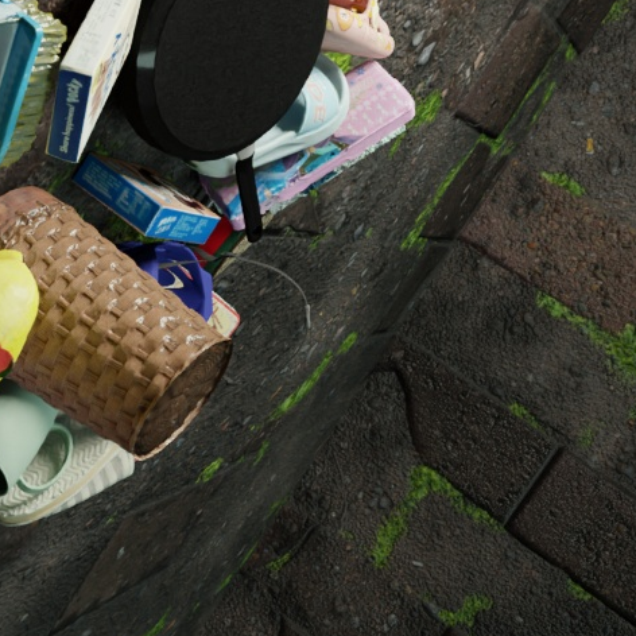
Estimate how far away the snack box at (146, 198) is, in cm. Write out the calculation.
Edge pixels: (81, 162), (206, 240)
True size across the line of sight ≈ 13.5 cm
Size in pixels = √((206 - 81)² + (240 - 162)²) = 147 px
Focal length ≈ 1240 px
Distance = focal length × true size / size in pixels = 1240 × 13.5 / 147 = 113.9 cm
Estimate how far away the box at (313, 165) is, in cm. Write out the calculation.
Edge pixels: (219, 211), (401, 83)
True size across the line of sight ≈ 23.7 cm
Size in pixels = √((401 - 219)² + (211 - 83)²) = 223 px
Distance = focal length × true size / size in pixels = 1240 × 23.7 / 223 = 131.8 cm
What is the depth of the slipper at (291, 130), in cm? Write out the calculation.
Edge pixels: (203, 176), (336, 65)
True size across the line of sight ≈ 17.1 cm
Size in pixels = √((336 - 203)² + (176 - 65)²) = 173 px
Distance = focal length × true size / size in pixels = 1240 × 17.1 / 173 = 122.6 cm
